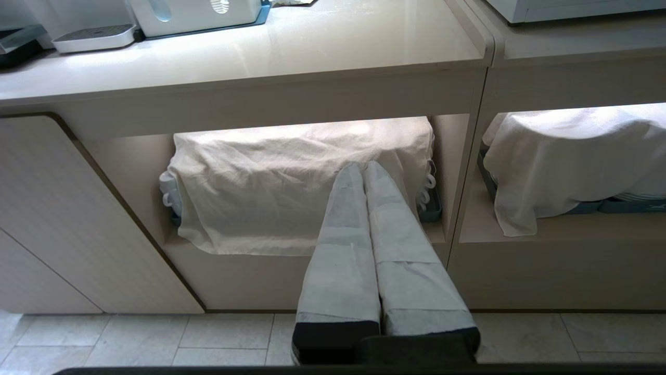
Along the camera's viewing axis, the point at (475,105) is 62.2 cm out.
The estimated depth of the point at (73,141) from the camera is 72.1 cm.
For the point at (351,42) versus the point at (91,16), closer to the camera is the point at (351,42).
Along the camera's viewing axis, the point at (368,53) is 62.1 cm out.
The point at (150,110) is at a depth of 66.2 cm.
The point at (35,101) sits 66.4 cm from the camera.
Straight-line distance, the point at (73,141) to the point at (150,110): 21.2 cm.
